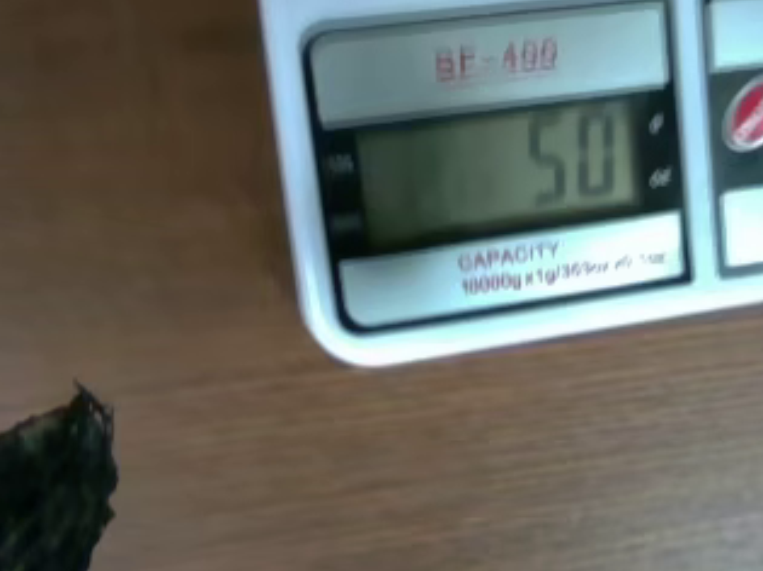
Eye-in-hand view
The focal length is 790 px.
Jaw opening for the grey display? 0.8 inches
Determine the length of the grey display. 2.0 inches
